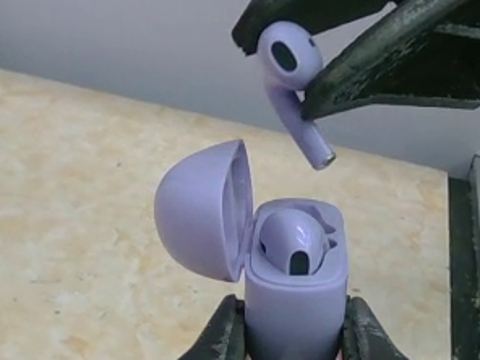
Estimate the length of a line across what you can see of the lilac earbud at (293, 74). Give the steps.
True size ≈ 3.2 cm
Endpoints: (282, 21), (313, 165)
Size in pixels = √((313 - 282)² + (165 - 21)²) = 147 px
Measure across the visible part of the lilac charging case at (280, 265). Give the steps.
True size ≈ 4.6 cm
Endpoints: (194, 154), (338, 340)
Size in pixels = √((338 - 194)² + (340 - 154)²) = 235 px
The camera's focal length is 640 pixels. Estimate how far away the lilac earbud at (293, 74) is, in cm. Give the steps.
Depth = focal length × true size / size in pixels = 640 × 3.2 / 147 = 13.9 cm
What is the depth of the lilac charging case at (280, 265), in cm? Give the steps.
Depth = focal length × true size / size in pixels = 640 × 4.6 / 235 = 12.5 cm
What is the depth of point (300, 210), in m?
0.130
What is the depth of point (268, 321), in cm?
11.9
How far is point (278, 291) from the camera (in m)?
0.115
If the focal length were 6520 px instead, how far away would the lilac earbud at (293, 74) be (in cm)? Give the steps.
Depth = focal length × true size / size in pixels = 6520 × 3.2 / 147 = 141.9 cm
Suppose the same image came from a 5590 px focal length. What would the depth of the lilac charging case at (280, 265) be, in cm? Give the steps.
Depth = focal length × true size / size in pixels = 5590 × 4.6 / 235 = 109.4 cm
